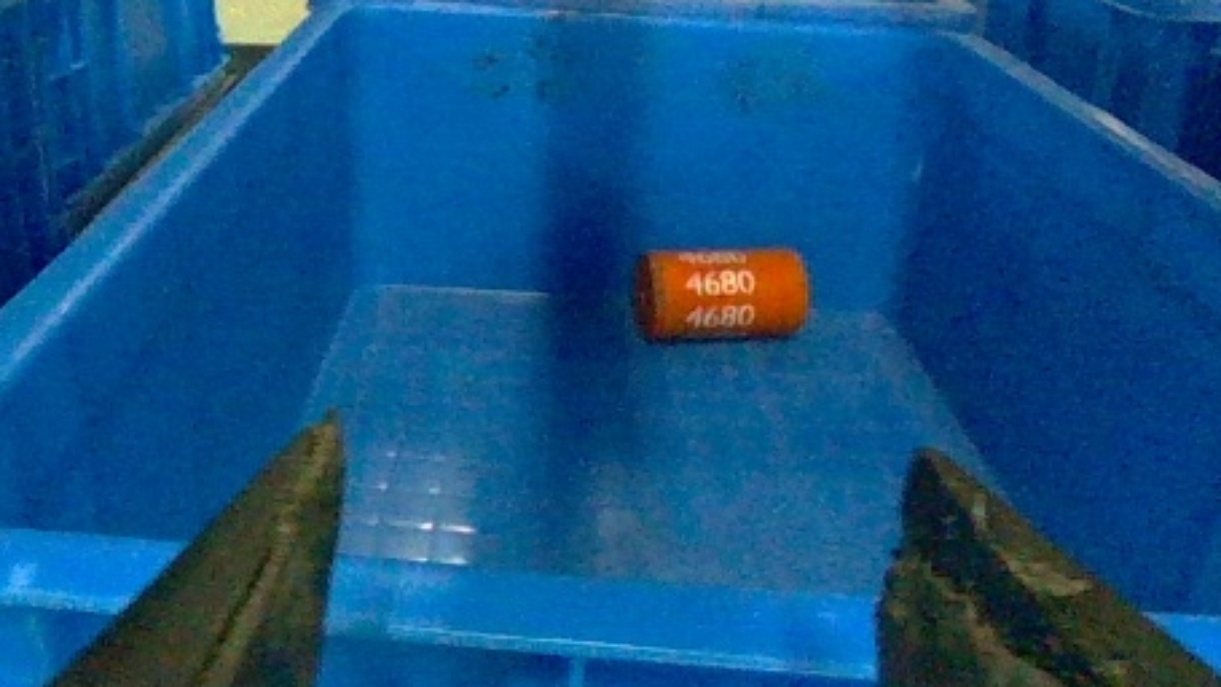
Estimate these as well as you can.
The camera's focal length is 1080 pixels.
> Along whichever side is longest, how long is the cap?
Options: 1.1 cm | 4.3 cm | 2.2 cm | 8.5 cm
8.5 cm
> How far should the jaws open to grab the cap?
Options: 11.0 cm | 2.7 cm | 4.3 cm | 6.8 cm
4.3 cm
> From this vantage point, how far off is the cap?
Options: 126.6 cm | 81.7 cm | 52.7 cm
52.7 cm
